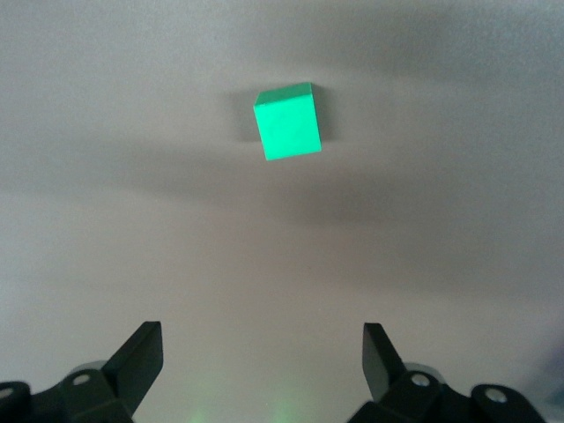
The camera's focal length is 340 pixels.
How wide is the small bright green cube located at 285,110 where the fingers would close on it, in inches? 1.3 in
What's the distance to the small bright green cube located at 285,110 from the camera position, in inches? 7.7 in
